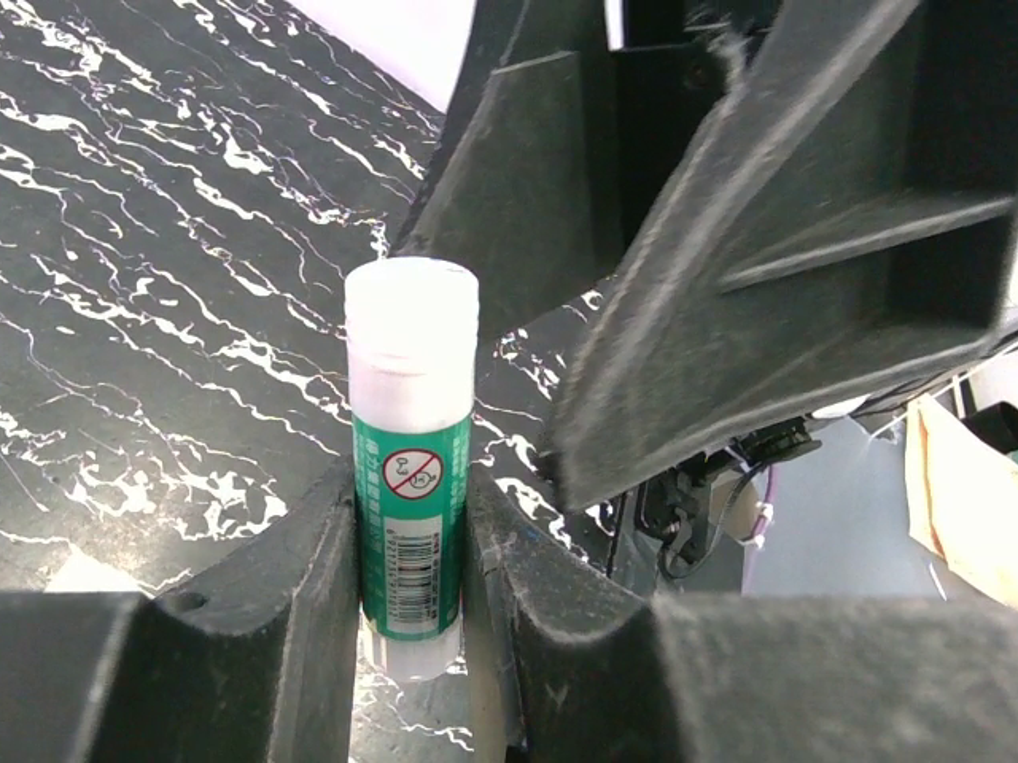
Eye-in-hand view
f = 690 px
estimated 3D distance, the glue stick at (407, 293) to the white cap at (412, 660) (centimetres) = 7
